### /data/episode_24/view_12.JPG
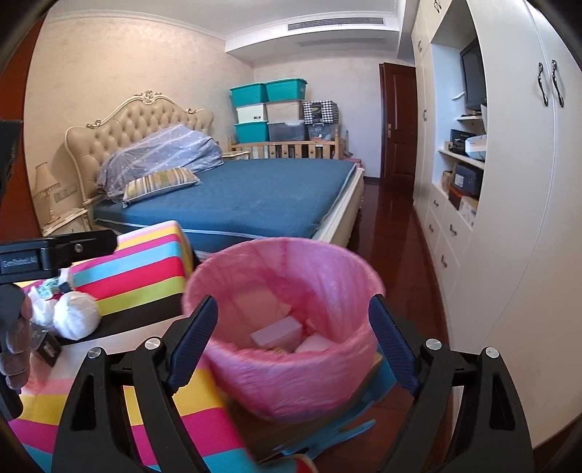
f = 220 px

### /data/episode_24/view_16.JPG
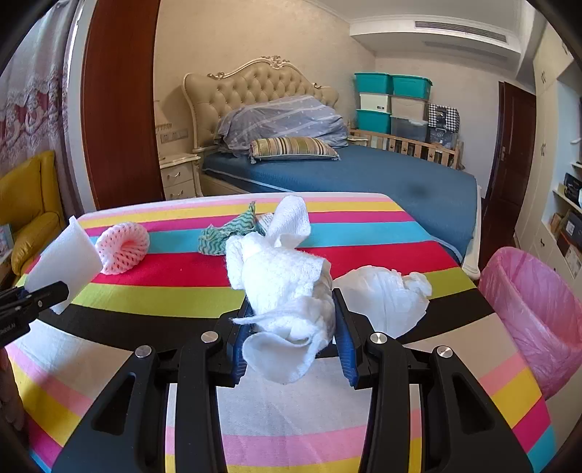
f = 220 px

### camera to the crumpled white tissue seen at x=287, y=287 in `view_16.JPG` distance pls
The crumpled white tissue seen at x=287, y=287 in `view_16.JPG` lies at roughly 9.8 cm from the camera.

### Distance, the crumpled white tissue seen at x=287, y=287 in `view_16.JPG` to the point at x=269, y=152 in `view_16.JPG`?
Measured in 3D, the distance from the crumpled white tissue seen at x=287, y=287 in `view_16.JPG` to the point at x=269, y=152 in `view_16.JPG` is 133.4 cm.

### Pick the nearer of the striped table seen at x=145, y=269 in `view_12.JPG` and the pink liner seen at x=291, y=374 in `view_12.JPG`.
Of the striped table seen at x=145, y=269 in `view_12.JPG` and the pink liner seen at x=291, y=374 in `view_12.JPG`, the shallower in depth is the pink liner.

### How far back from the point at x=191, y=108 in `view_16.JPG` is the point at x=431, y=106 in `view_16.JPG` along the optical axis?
The extra depth of the point at x=431, y=106 in `view_16.JPG` over the point at x=191, y=108 in `view_16.JPG` is 66.9 cm.

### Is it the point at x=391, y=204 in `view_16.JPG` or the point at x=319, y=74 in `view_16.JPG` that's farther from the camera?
Measured from the camera, the farther of the point at x=391, y=204 in `view_16.JPG` and the point at x=319, y=74 in `view_16.JPG` is the point at x=319, y=74 in `view_16.JPG`.

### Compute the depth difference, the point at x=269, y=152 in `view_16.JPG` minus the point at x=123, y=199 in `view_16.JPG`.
The additional distance from the camera to the point at x=269, y=152 in `view_16.JPG`, beyond the point at x=123, y=199 in `view_16.JPG`, is 68.8 cm.

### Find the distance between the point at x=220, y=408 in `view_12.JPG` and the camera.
The picture puts the point at x=220, y=408 in `view_12.JPG` at a depth of 15.0 cm.

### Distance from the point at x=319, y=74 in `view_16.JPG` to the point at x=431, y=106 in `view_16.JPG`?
Measured in 3D, the distance from the point at x=431, y=106 in `view_16.JPG` to the point at x=319, y=74 in `view_16.JPG` is 158.4 cm.

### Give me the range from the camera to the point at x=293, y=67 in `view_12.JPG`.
Along the camera's viewing axis, the point at x=293, y=67 in `view_12.JPG` is 324.5 cm out.

